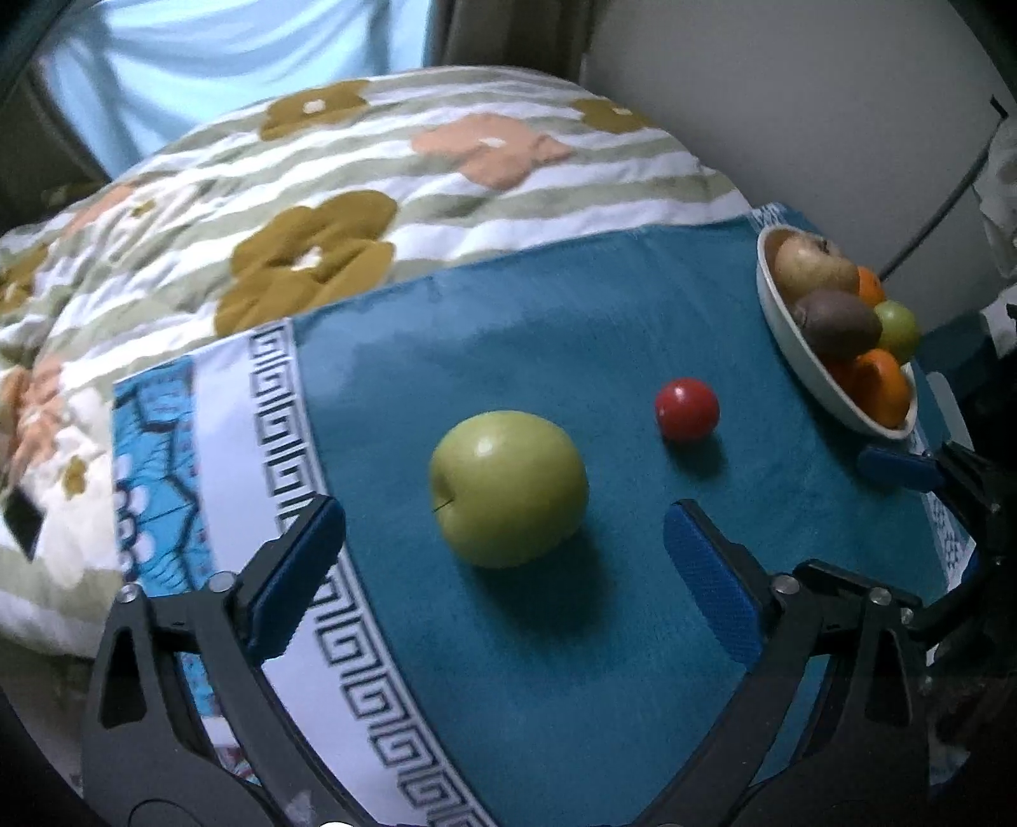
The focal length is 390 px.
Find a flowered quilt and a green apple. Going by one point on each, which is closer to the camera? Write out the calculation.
Flowered quilt: at (306, 210), depth ≈ 47.9 cm
Green apple: at (508, 486), depth ≈ 11.1 cm
Depths: 11.1 < 47.9
Answer: green apple
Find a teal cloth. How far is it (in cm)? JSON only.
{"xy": [508, 667], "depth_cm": 12.3}
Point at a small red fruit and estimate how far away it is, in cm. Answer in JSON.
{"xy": [688, 409], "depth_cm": 16.1}
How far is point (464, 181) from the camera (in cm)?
55.6
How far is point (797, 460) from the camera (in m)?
0.18
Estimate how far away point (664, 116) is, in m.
0.88
